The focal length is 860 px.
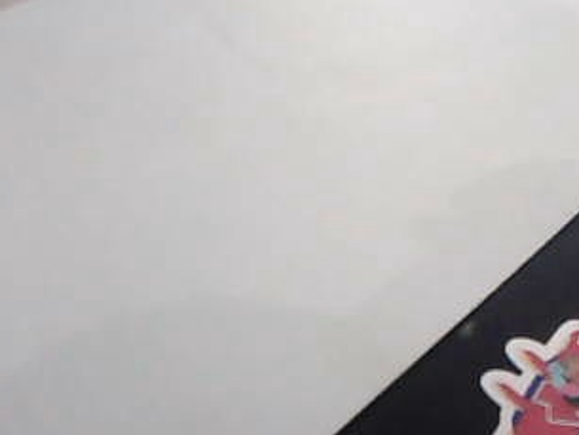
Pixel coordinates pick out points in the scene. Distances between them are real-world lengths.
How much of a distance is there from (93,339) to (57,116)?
0.208ft

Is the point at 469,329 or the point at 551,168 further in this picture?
the point at 551,168

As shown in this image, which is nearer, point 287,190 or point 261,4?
point 287,190

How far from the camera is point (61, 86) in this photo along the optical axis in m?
0.23

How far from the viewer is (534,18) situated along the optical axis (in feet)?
0.87

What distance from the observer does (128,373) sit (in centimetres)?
17.8

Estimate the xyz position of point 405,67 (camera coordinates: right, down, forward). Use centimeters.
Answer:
(3.3, -4.3, 24.5)

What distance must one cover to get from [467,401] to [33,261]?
0.10 meters

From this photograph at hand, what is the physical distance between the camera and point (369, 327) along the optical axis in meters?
0.19

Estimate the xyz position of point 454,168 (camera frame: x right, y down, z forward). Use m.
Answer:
(0.043, -0.013, 0.222)

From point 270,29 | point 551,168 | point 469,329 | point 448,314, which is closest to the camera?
point 469,329

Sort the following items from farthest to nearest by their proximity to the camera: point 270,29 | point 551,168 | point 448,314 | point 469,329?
1. point 270,29
2. point 551,168
3. point 448,314
4. point 469,329

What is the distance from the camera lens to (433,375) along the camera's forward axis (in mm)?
155

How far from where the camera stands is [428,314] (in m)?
0.19

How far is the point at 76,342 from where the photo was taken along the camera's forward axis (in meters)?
0.18

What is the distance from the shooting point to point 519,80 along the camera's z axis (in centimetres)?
24.6

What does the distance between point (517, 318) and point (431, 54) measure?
109 mm

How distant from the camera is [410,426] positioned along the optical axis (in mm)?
147

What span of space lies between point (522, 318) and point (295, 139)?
83 millimetres

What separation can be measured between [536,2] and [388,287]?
126mm

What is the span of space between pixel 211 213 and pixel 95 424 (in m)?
0.06

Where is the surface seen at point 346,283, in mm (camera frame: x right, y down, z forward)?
(13, 15, 196)

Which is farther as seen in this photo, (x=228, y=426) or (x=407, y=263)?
(x=407, y=263)
